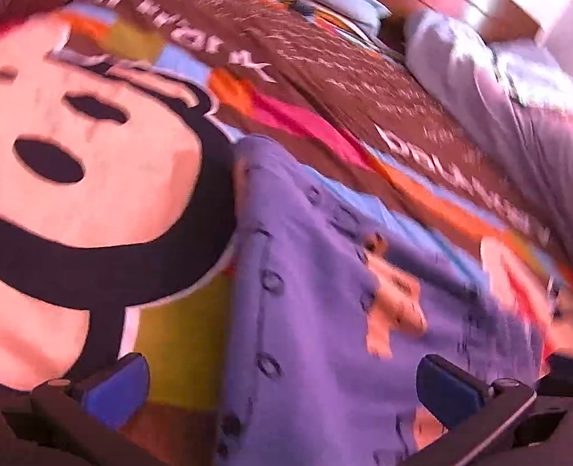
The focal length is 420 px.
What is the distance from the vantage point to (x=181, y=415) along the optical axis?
0.140 meters

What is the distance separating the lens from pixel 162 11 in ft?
1.675

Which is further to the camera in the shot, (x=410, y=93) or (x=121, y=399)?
(x=410, y=93)

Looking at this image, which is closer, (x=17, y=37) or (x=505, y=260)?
(x=17, y=37)

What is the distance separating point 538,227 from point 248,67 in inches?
22.91

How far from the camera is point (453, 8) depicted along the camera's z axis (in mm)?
1636

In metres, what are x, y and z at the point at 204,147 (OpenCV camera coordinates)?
(-0.059, -0.062, 0.299)

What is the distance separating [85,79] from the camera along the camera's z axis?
27.6cm

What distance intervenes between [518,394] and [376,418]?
4.22 inches

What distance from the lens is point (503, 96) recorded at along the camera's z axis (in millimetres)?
945

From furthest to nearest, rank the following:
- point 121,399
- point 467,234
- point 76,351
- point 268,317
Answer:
point 467,234, point 268,317, point 76,351, point 121,399

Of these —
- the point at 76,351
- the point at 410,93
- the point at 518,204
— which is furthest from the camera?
the point at 410,93

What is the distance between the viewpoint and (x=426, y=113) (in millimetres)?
885

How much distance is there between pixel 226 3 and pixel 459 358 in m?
0.820

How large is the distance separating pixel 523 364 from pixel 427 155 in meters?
0.449

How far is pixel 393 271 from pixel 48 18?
15.46 inches

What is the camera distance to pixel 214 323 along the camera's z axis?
0.596 feet

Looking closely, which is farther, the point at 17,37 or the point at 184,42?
the point at 184,42

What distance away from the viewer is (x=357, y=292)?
215 mm

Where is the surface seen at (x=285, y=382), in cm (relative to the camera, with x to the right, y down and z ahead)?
(0.0, 5.6, 15.1)

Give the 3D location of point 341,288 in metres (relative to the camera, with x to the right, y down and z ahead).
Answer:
(0.028, 0.028, 0.209)

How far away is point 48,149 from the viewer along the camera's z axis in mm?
204

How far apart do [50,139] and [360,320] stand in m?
0.199
